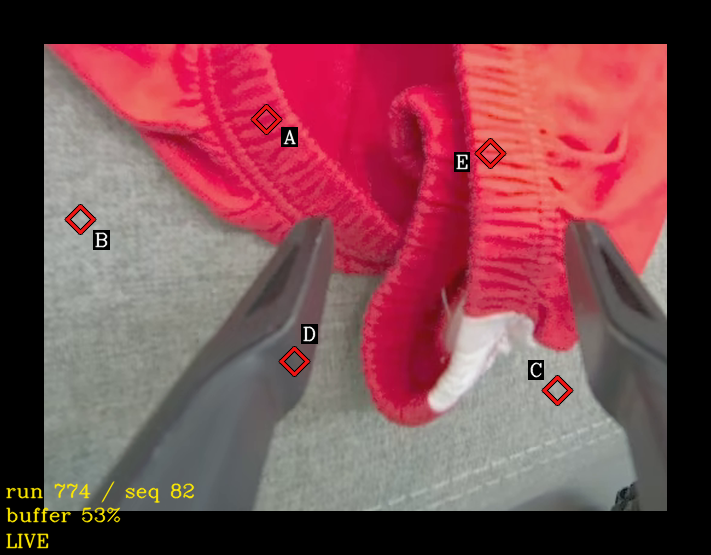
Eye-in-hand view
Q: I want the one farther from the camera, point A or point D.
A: point A
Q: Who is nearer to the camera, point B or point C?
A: point B
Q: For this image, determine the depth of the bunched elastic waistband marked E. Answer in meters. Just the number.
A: 0.102
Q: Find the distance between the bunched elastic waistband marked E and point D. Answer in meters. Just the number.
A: 0.049
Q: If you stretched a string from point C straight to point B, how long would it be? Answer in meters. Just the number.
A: 0.129
